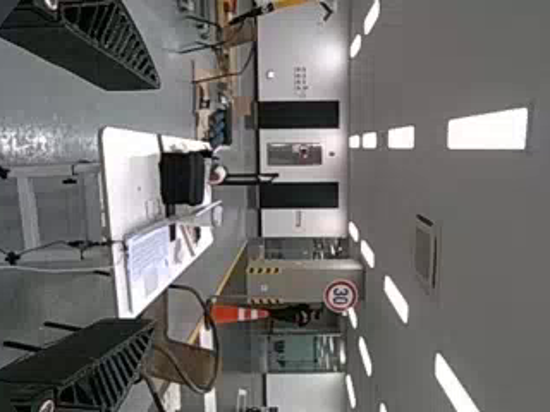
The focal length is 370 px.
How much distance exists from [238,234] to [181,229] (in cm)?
631.1

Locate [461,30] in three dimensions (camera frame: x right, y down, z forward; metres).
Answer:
(1.706, -1.614, 3.264)

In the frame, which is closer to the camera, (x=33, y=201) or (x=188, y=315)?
(x=33, y=201)

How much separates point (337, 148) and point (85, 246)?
30.560 ft

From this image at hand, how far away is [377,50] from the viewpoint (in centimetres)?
670.9

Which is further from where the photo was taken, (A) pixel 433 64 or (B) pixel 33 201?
(A) pixel 433 64

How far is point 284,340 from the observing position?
10.400 meters

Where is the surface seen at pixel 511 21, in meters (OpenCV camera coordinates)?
(1.648, -1.291, 2.462)

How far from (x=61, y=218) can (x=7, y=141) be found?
46.3 cm

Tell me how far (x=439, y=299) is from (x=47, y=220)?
11.800ft

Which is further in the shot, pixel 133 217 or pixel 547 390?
pixel 547 390

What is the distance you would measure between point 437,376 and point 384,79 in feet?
15.296

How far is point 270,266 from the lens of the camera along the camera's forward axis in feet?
27.182

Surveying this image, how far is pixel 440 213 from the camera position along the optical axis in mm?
3795

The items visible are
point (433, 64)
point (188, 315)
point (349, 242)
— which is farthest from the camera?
point (349, 242)

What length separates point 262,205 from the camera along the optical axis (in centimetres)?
1048.1

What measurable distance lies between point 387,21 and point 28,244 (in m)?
6.244

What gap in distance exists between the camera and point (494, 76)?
106.28 inches

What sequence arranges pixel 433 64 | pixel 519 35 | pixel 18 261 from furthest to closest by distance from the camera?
pixel 433 64, pixel 519 35, pixel 18 261

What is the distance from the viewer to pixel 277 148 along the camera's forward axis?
10247mm

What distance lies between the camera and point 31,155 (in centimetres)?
182.3

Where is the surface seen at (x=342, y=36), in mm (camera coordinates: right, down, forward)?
(1768, -4390, 9487)

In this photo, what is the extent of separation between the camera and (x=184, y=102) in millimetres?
4093
